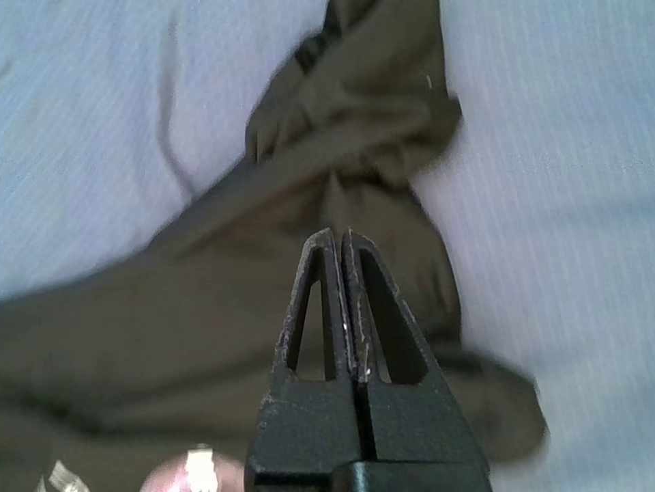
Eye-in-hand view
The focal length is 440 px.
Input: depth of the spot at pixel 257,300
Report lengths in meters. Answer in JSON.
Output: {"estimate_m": 0.261}
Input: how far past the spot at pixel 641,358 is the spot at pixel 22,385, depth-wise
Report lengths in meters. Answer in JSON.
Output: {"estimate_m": 0.048}
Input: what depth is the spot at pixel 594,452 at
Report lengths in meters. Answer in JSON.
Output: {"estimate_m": 0.248}
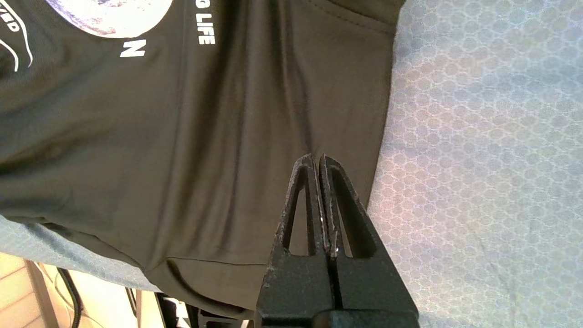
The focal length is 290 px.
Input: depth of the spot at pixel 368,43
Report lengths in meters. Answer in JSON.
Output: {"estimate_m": 0.159}
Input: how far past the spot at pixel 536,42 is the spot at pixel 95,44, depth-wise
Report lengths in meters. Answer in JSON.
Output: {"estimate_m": 0.064}
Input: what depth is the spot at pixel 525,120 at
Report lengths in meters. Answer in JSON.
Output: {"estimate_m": 0.157}
